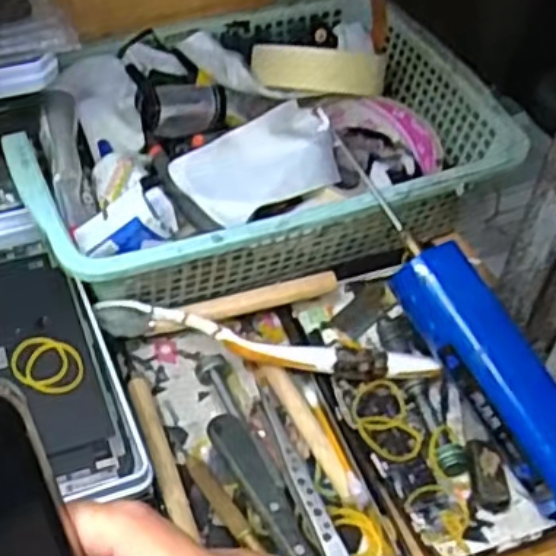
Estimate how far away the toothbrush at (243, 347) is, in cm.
42.8
